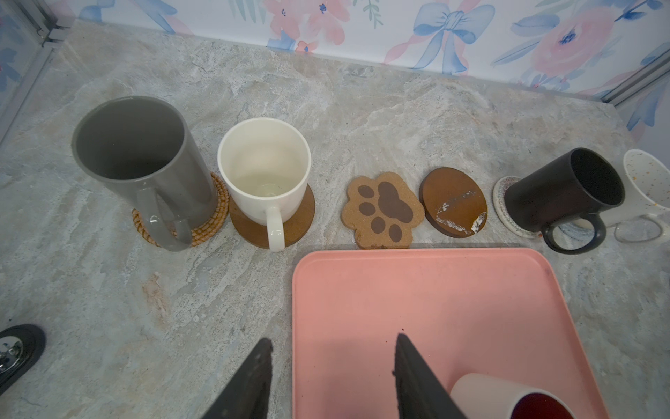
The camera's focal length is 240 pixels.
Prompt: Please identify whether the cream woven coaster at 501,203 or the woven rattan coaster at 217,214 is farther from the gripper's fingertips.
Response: The cream woven coaster.

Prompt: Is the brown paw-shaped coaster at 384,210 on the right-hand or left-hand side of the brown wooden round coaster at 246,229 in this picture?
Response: Right.

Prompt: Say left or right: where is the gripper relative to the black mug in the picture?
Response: Left.

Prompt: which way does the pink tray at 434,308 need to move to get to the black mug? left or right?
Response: Right.

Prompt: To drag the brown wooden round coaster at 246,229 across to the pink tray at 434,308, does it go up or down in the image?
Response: Down.

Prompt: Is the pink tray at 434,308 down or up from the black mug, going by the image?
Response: Down.

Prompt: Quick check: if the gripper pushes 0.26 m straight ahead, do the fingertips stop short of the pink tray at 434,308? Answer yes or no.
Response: No.

